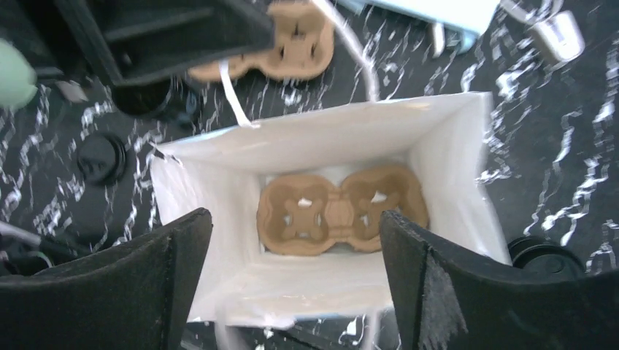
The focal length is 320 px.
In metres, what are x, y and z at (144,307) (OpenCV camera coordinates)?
(-0.047, 0.036, 0.088)

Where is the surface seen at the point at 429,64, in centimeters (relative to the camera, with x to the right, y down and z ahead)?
(17.0, -16.2, 44.9)

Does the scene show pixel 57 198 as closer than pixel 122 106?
No

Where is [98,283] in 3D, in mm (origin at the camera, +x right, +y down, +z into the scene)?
(-46, 23, 69)

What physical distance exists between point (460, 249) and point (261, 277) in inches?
10.12

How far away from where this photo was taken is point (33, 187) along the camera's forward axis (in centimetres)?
52.7

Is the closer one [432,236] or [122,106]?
[432,236]

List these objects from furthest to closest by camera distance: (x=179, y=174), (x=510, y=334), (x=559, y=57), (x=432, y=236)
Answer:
(x=559, y=57) → (x=179, y=174) → (x=432, y=236) → (x=510, y=334)

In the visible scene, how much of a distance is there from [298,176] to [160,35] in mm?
300

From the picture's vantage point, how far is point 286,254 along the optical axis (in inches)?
16.09

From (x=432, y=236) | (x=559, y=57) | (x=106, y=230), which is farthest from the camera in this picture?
(x=106, y=230)

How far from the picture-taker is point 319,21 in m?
0.43

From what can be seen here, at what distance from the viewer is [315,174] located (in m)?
0.45

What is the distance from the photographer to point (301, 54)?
46.9cm

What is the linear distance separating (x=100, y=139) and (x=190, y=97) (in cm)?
18.3

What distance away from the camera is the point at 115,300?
7.5cm

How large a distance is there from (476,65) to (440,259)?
0.44 meters

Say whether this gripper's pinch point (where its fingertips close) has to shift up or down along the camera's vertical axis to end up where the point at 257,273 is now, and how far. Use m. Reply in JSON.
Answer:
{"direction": "down", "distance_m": 0.084}

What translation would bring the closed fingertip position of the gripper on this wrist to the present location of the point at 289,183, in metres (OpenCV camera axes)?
(-0.020, -0.011, 0.283)

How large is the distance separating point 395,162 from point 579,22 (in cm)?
31.4

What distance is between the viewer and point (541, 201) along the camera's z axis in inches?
16.43

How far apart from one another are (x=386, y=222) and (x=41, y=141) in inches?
24.94

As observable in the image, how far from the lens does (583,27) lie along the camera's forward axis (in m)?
0.42

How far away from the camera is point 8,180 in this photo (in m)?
0.53

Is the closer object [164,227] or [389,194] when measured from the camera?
[164,227]

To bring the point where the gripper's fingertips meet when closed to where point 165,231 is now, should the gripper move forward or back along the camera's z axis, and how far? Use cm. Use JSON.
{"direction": "back", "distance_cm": 3.8}

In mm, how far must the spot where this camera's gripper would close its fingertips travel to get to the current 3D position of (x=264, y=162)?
209
